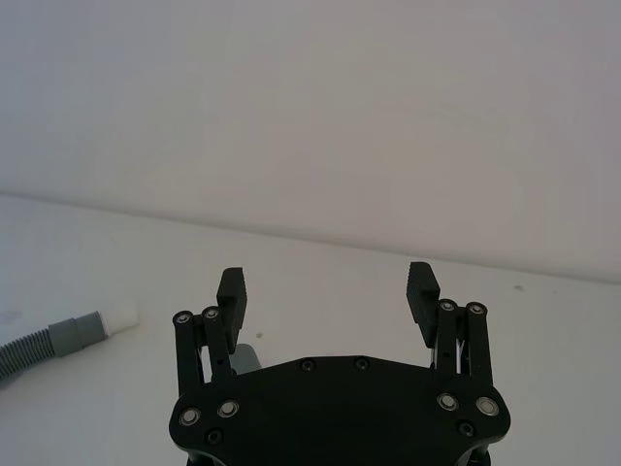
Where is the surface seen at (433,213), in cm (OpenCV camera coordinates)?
(13.9, -2.2, 43.8)

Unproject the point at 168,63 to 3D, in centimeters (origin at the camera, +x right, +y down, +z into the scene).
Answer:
(-15.6, -18.3, 40.9)

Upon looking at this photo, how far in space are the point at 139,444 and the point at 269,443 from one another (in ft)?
0.605

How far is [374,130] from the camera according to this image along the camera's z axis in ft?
1.320

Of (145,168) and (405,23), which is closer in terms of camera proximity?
(405,23)

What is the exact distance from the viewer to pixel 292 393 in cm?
10.7

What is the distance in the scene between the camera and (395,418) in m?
0.099

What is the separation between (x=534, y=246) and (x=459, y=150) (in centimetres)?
14.8

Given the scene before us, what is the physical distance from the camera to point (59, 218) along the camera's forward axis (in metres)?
0.473

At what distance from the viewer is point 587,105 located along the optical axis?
352 mm

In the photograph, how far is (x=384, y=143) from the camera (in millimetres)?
407

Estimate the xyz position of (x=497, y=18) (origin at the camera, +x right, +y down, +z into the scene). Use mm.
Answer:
(162, -187, 330)

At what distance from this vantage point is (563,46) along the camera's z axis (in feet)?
1.088

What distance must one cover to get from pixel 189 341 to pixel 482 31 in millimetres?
356

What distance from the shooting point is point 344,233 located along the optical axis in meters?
0.475

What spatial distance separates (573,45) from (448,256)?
9.54 inches

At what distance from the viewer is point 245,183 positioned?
46.8 centimetres

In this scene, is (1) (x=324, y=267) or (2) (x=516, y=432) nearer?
(2) (x=516, y=432)

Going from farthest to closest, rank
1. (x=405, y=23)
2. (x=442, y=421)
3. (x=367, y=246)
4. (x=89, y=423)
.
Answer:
(x=367, y=246) > (x=405, y=23) > (x=89, y=423) > (x=442, y=421)

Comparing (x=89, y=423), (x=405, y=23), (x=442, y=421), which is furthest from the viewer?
(x=405, y=23)

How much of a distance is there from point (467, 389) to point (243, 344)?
224 millimetres

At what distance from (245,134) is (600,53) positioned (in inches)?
13.63

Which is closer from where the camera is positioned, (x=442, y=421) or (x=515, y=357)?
(x=442, y=421)
